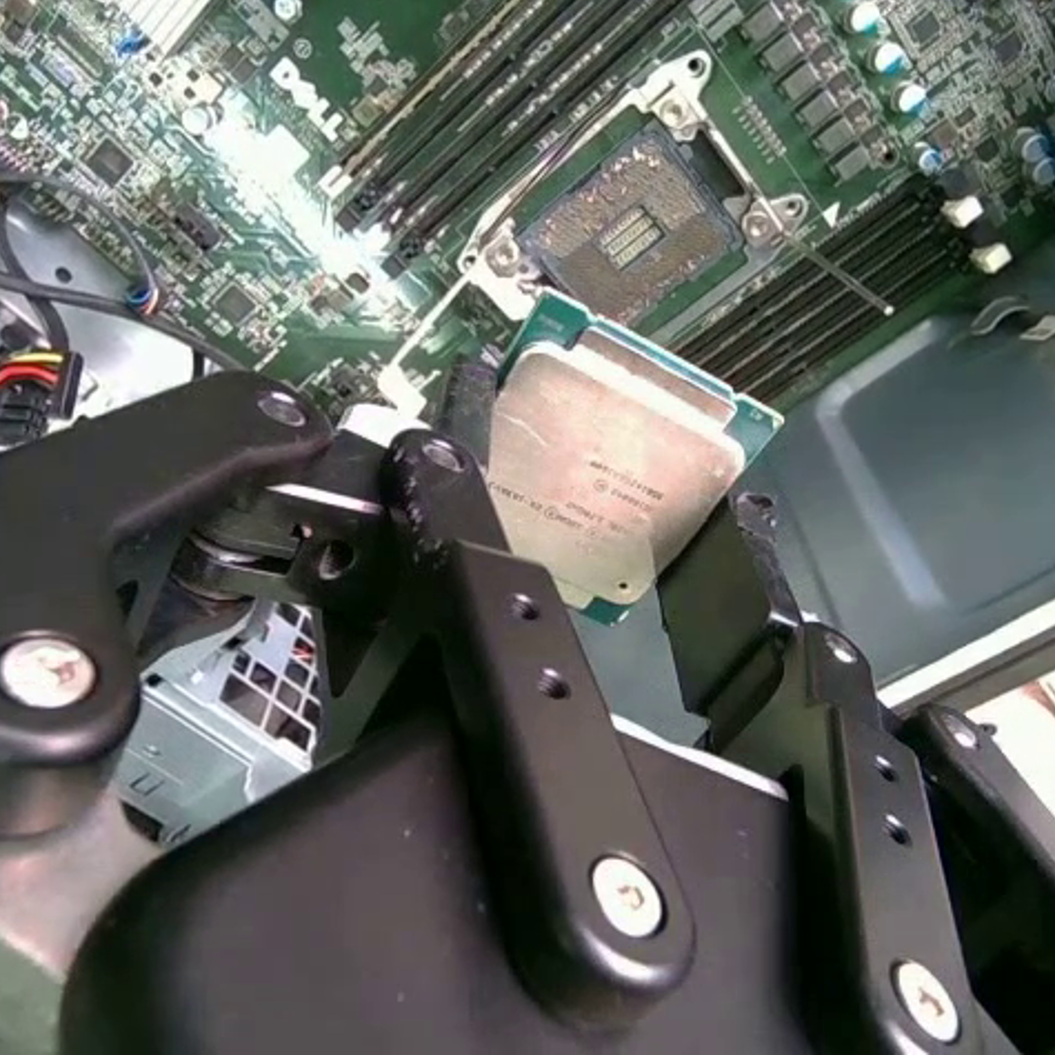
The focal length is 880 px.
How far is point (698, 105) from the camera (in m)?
0.270
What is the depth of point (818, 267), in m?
0.297
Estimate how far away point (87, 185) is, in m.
0.289
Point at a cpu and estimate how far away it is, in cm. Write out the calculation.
Pixel: (611, 485)
Endpoints: (494, 408), (700, 523)
Apparent size = sqrt((700 - 494)^2 + (523 - 408)^2) = 236 px
Physical size: about 4.1 cm
Distance = focal length * physical size / apparent size = 880 * 4.1 / 236 = 15.3 cm
